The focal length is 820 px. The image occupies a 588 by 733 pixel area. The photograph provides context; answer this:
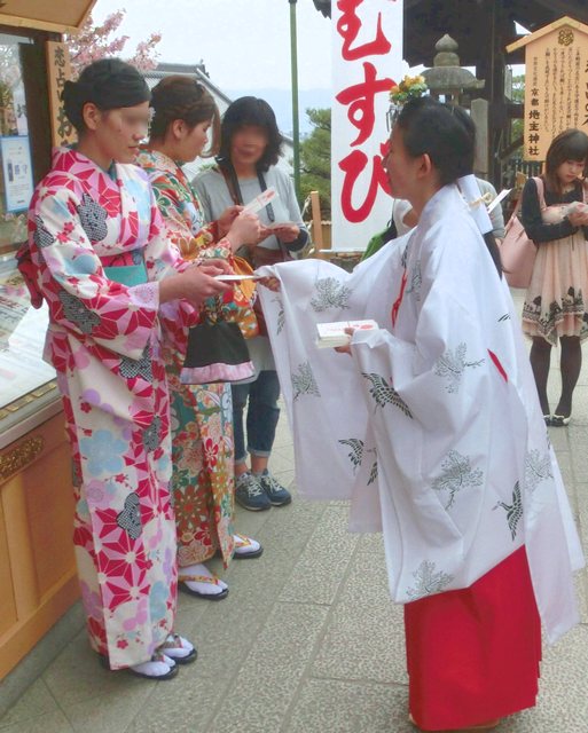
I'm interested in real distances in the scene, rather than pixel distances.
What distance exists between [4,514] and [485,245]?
1.76 metres

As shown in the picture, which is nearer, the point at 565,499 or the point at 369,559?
the point at 565,499

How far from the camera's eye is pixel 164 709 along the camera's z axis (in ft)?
8.66

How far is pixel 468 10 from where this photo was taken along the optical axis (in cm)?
1101

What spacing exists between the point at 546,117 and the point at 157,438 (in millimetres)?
7083

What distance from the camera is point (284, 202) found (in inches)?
157

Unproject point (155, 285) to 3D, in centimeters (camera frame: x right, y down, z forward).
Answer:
(-43, -25, 251)

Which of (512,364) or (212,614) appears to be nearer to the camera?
(512,364)

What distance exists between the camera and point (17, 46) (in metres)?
3.08

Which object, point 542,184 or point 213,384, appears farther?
point 542,184

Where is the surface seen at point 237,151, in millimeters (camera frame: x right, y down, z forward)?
(-261, -998, 3793)

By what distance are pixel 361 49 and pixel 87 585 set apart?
4.25 m

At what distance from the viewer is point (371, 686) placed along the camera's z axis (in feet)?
8.97

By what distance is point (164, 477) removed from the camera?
9.26ft

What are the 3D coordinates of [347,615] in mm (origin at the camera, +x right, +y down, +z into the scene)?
(210, 970, 3180)

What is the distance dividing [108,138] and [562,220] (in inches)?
133

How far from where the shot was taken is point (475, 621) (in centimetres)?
233

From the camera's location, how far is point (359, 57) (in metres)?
5.64

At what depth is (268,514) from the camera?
162 inches

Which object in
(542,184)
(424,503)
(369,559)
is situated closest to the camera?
(424,503)

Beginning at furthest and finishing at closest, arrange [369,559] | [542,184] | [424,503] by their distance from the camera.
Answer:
[542,184] → [369,559] → [424,503]

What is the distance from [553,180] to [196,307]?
3123 millimetres

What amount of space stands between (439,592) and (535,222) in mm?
3416
